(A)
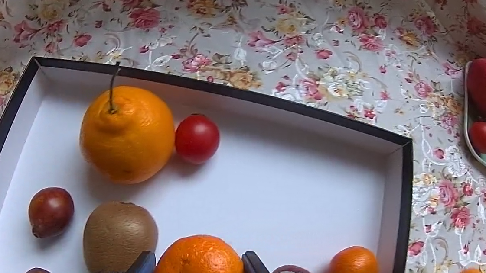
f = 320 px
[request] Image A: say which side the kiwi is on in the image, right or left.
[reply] left
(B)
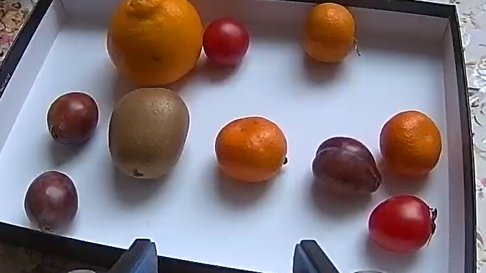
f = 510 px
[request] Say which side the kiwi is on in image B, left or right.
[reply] left
